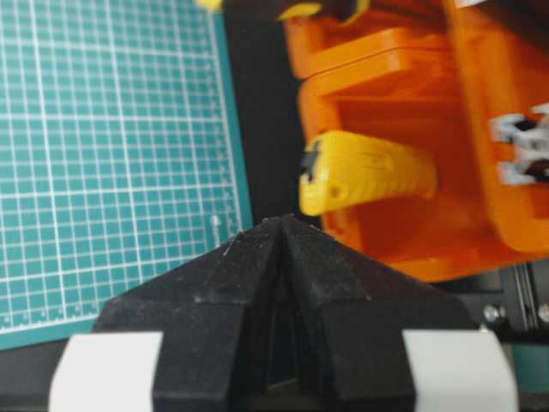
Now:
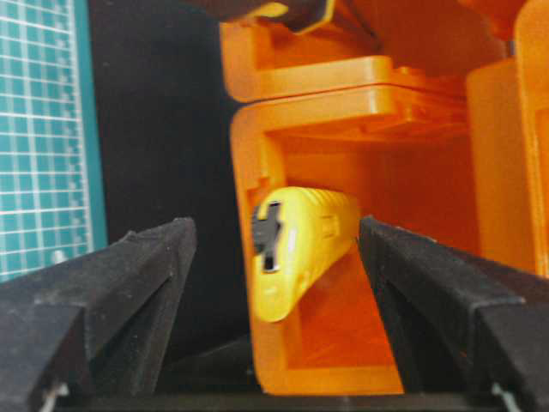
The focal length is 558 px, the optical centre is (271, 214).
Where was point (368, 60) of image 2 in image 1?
[388, 32]
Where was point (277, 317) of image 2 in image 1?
[313, 212]
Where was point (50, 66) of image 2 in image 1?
[201, 83]
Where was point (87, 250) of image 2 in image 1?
[236, 217]
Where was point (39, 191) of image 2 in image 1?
[198, 172]
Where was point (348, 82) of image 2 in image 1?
[372, 51]
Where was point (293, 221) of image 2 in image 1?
[327, 150]
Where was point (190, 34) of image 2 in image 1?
hidden
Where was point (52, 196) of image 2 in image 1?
[208, 176]
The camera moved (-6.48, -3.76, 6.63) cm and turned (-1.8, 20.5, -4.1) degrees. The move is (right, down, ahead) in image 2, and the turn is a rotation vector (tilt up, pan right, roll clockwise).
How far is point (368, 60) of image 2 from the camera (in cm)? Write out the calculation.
Match in image 1: (388, 32)
Lens distortion: small
Without the rotation = (388, 32) rotated by (1.8, -20.5, 4.1) degrees = (200, 17)
Disparity in x = 200 − 368 = -168 px
Pixels from centre = 200 − 271 = -71 px
Depth = (focal length × move right − pixels from centre × move ahead) / disparity = (558 × (-6.48) − (-71) × 6.63) / (-168) = (-3615.84 − (-470.73)) / (-168) = -3145.11 / (-168) = 18.7 cm
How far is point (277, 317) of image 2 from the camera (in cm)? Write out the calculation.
Match in image 1: (313, 212)
Lens distortion: small
Without the rotation = (313, 212) rotated by (1.8, -20.5, 4.1) degrees = (110, 190)
Disparity in x = 110 − 277 = -167 px
Pixels from centre = 110 − 271 = -161 px
Depth = (focal length × move right − pixels from centre × move ahead) / disparity = (558 × (-6.48) − (-161) × 6.63) / (-167) = (-3615.84 − (-1067.43)) / (-167) = -2548.41 / (-167) = 15.3 cm
